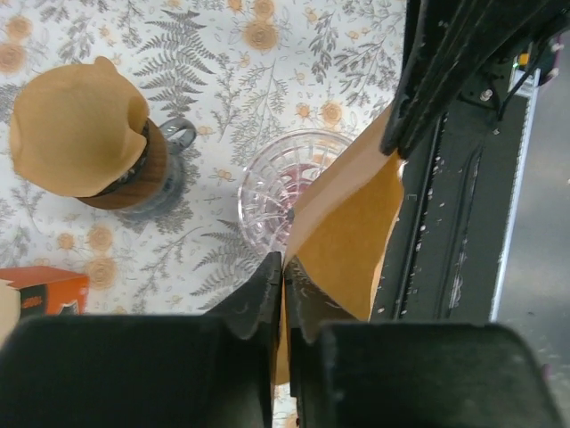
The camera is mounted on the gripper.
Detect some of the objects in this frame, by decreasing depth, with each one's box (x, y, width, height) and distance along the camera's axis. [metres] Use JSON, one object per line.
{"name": "glass coffee carafe", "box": [78, 118, 119, 103], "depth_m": 0.324}
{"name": "brown coffee filter", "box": [78, 119, 90, 91], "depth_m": 0.324}
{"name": "orange box", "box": [0, 267, 89, 78], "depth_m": 0.293}

